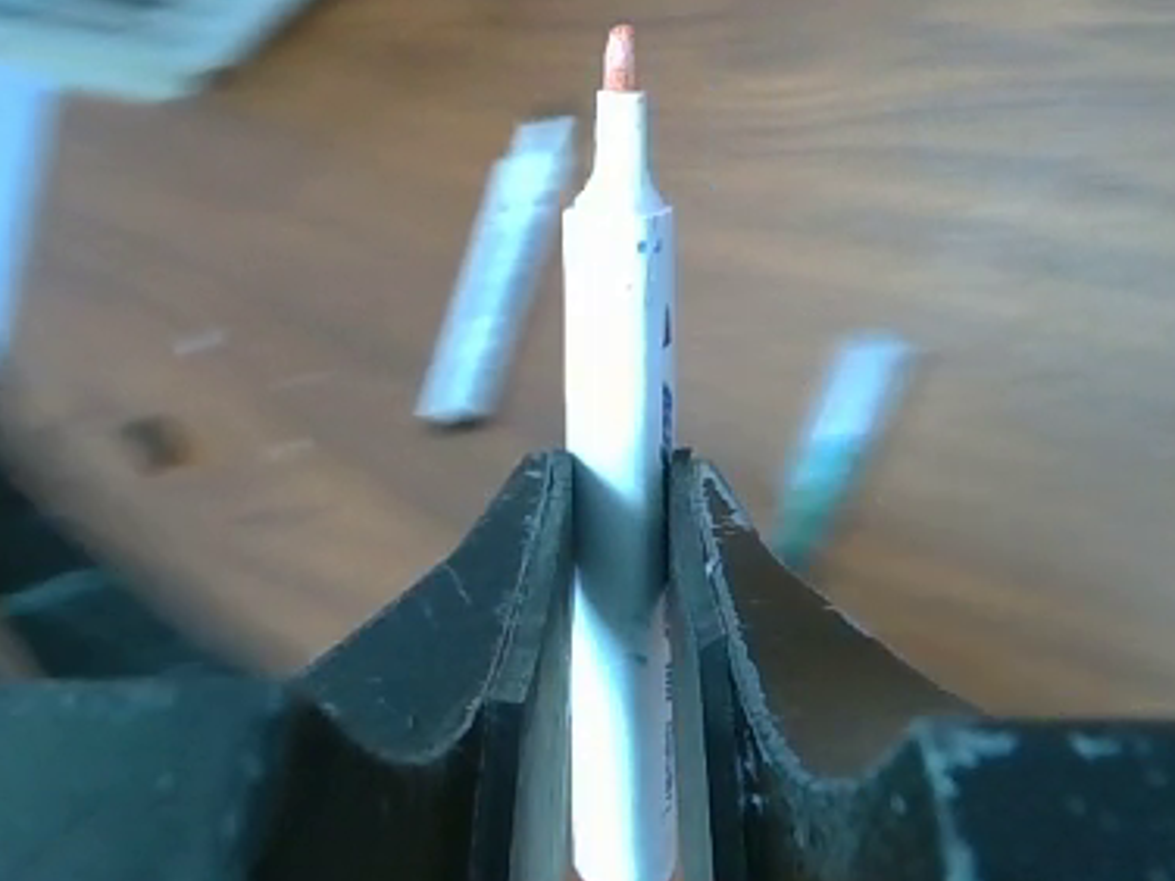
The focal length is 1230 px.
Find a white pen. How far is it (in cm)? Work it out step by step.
Pixel: (617, 351)
Edges: (576, 479), (664, 479)
Size in pixels = 664 − 576 = 88 px
True size ≈ 1.0 cm
Depth = focal length × true size / size in pixels = 1230 × 1.0 / 88 = 14.0 cm
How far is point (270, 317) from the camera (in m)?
0.492
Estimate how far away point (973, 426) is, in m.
0.285
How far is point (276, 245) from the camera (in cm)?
49.4
